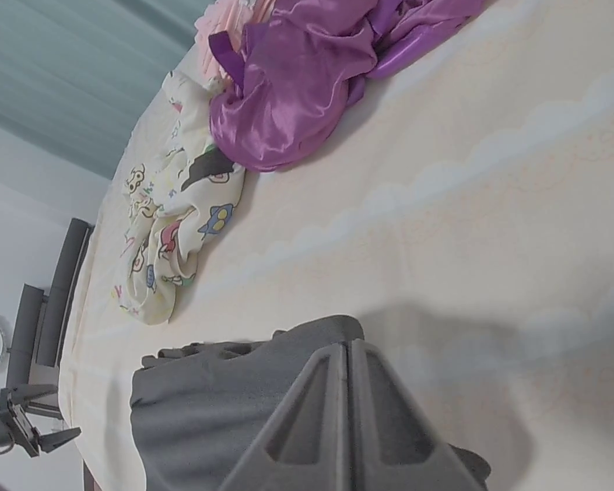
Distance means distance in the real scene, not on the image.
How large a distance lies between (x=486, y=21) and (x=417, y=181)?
10.4 cm

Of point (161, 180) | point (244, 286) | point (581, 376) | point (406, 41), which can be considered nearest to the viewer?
point (581, 376)

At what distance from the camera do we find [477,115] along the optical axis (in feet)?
0.390

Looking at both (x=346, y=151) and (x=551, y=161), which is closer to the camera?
(x=551, y=161)

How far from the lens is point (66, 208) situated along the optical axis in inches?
86.39

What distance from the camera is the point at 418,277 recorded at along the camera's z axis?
0.126 metres

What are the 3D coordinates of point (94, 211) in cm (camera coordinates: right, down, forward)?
(-186.4, -23.0, 236.4)

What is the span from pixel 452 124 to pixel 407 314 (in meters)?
0.092

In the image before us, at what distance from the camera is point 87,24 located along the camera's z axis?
46.07 inches

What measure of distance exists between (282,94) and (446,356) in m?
0.164

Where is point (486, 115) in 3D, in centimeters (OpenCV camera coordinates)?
(8.2, -5.8, 11.6)

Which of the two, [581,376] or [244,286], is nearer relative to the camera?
[581,376]

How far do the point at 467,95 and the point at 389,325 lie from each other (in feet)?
0.383

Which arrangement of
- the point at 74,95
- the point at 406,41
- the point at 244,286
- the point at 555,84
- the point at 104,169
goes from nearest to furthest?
the point at 555,84 < the point at 406,41 < the point at 244,286 < the point at 74,95 < the point at 104,169

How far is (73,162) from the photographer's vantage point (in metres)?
2.274

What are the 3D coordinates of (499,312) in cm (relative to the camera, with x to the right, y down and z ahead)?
(6.9, 2.7, 9.8)

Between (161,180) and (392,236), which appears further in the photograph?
(161,180)

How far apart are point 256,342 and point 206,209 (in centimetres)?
10.8

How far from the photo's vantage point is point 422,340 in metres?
0.117

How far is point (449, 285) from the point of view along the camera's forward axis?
114mm

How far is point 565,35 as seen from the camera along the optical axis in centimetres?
8.8

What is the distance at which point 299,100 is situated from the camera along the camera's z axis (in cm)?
16.6

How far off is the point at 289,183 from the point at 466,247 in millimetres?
136
